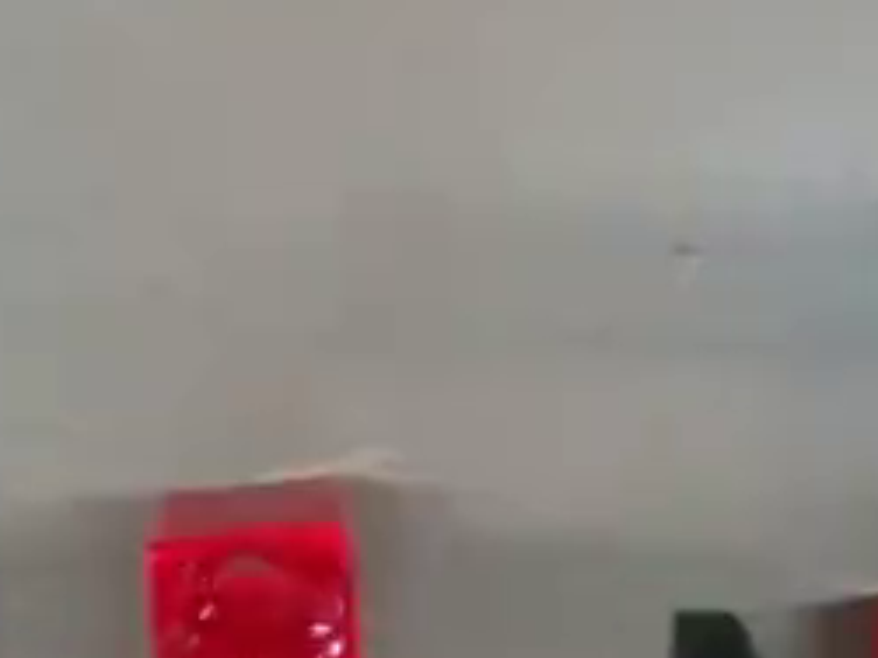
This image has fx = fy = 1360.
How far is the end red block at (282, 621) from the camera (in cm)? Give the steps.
Real span ≈ 3.2 cm
Edges: (145, 636), (361, 614)
Span in the image = sqrt((361 - 145)^2 + (636 - 614)^2) = 217 px
Depth = focal length * real span / span in the image = 1360 * 3.2 / 217 = 20.1 cm
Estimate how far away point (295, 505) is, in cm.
22.5
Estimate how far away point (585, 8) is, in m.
0.245
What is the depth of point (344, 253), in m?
0.241
